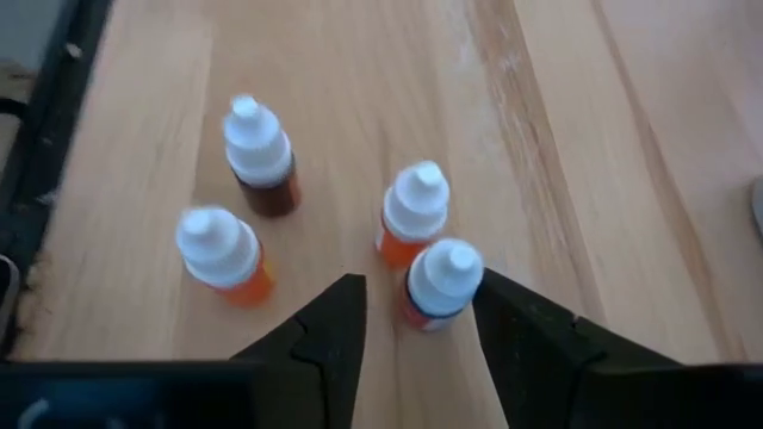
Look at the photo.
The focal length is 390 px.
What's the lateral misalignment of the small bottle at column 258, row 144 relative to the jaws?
0.043 meters to the left
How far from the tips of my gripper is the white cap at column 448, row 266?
0.028 meters
